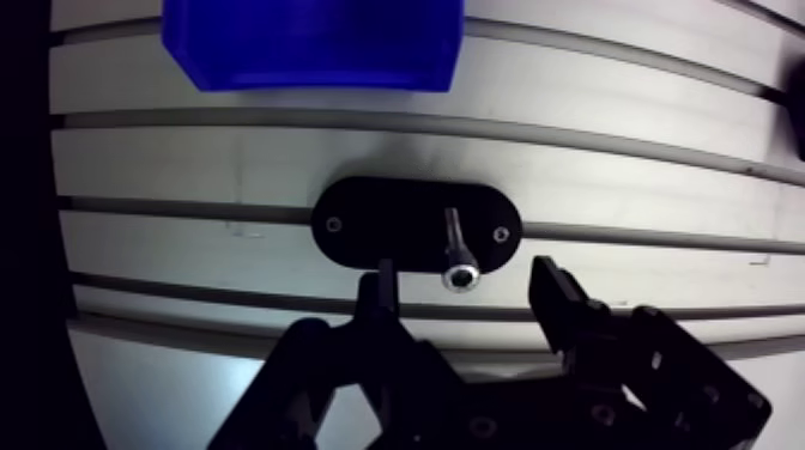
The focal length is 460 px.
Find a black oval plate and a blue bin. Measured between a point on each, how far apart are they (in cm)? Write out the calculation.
Black oval plate: pixel (383, 224), depth: about 21.7 cm
Blue bin: pixel (314, 43), depth: about 20.1 cm
Offset across the image: about 9.1 cm
Depth offset = 21.7 - 20.1 = 1.6 cm
Straight-line distance = sqrt(offset across the image^2 + depth offset^2) = sqrt(9.1^2 + 1.6^2) = 9.2 cm
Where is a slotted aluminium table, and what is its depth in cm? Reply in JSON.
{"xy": [180, 156], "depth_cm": 22.3}
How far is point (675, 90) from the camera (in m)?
0.207
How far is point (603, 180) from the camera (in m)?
0.224
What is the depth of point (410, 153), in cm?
22.2
